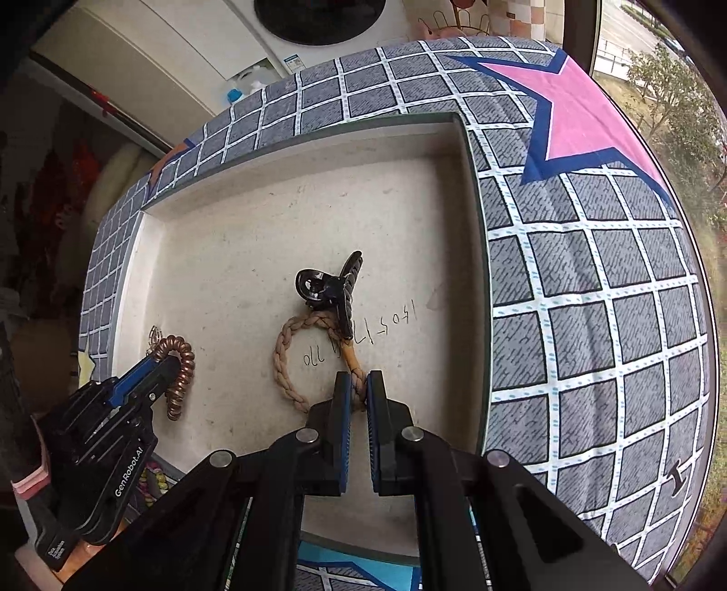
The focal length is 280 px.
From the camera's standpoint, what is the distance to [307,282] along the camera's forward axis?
131 mm

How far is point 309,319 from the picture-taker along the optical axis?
0.14 meters

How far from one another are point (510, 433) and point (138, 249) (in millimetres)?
328

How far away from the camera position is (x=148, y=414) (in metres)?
0.13

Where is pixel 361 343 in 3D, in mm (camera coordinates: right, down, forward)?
(3, 16, 136)

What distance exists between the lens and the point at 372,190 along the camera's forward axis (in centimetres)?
15.3

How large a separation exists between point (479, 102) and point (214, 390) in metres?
0.27

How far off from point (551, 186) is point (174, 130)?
47.85 inches

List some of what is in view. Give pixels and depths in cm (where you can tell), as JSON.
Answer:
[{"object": "grey checked cloth", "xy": [590, 296], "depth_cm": 10.3}, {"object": "tray floor", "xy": [386, 328], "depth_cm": 13.4}, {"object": "copper spiral hair tie", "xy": [188, 364]}, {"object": "shallow white tray", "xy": [255, 227], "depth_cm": 17.8}, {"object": "tan braided hair tie", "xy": [291, 363]}]

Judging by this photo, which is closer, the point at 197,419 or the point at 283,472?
the point at 283,472

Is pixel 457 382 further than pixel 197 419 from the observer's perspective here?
No

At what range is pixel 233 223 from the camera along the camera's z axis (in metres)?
0.19

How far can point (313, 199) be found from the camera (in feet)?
0.54

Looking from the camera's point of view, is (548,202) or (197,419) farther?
(197,419)

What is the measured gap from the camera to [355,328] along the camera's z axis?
139mm

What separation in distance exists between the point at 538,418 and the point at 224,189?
25.1 centimetres

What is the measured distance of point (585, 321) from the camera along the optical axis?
0.10 meters

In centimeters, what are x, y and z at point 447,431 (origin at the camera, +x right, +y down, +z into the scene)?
(4.2, 5.5, 11.4)
